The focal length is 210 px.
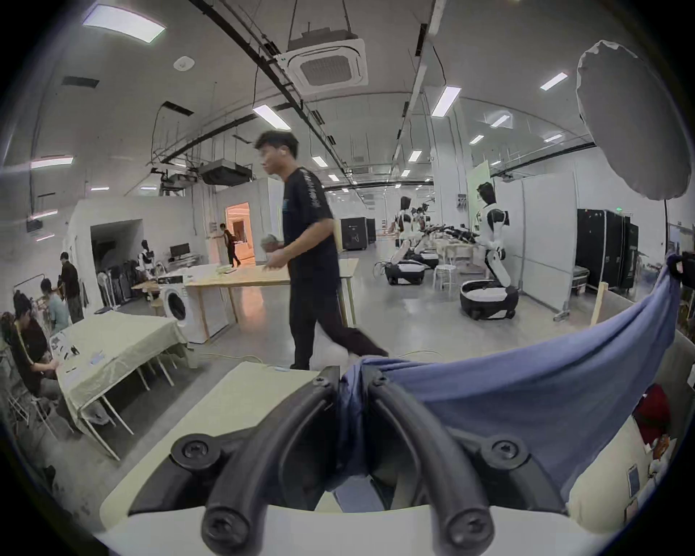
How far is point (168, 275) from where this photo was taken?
1.823 meters

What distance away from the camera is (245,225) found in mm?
6790

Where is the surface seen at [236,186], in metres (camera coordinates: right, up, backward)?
(-3.998, 3.311, -6.211)

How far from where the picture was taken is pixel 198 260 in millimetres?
5935

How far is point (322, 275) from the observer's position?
102.5 centimetres

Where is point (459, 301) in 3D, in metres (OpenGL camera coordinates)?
(1.577, -0.322, -2.641)

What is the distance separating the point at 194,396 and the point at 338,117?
774.6 cm

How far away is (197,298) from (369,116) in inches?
276.81

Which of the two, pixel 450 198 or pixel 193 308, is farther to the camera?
pixel 450 198

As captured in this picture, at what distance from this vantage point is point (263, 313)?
293.5 cm

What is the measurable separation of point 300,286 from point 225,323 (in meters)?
1.978

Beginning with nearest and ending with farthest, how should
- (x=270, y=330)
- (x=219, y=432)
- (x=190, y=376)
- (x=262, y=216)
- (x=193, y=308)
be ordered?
(x=219, y=432)
(x=190, y=376)
(x=193, y=308)
(x=270, y=330)
(x=262, y=216)

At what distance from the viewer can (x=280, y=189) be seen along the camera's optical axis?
6784mm

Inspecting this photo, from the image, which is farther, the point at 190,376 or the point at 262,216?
the point at 262,216

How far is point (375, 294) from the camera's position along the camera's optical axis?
3390 mm

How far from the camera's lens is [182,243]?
18.137 feet

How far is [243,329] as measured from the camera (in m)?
2.375

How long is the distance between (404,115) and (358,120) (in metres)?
1.640

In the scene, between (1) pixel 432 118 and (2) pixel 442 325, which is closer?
(2) pixel 442 325

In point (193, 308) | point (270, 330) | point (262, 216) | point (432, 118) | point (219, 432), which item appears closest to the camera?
point (219, 432)

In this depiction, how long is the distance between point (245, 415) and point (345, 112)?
7.488 m

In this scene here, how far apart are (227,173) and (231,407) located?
6.705 meters

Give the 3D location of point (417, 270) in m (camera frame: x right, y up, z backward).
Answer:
(1.203, 0.146, -3.448)
